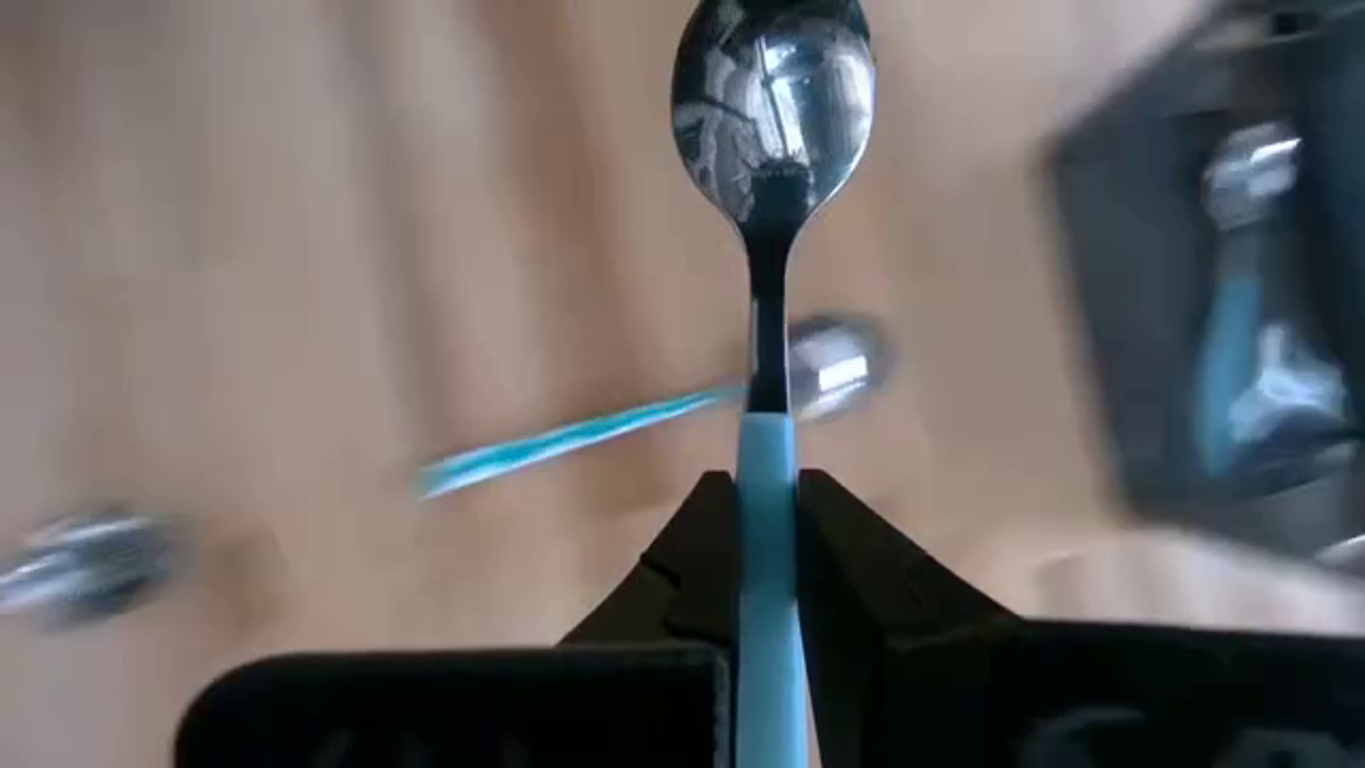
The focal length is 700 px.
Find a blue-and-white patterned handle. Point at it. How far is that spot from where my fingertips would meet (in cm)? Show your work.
Where the fingertips would meet: pixel (762, 501), depth ≈ 10.9 cm
Blue-and-white patterned handle: pixel (485, 461), depth ≈ 23.9 cm
Forward = object depth − fingertip depth = 23.9 − 10.9 = 13.0 cm
Right of the fingertips ≈ -8.3 cm
Down from the fingertips ≈ 0.9 cm
Distance = √(forward² + right² + down²) = √(13.0² + (-8.3)² + 0.9²) = 15.4 cm
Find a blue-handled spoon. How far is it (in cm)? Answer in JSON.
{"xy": [775, 73], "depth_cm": 10.3}
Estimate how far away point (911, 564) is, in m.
0.074
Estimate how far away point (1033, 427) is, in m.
0.292
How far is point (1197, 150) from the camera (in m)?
0.311
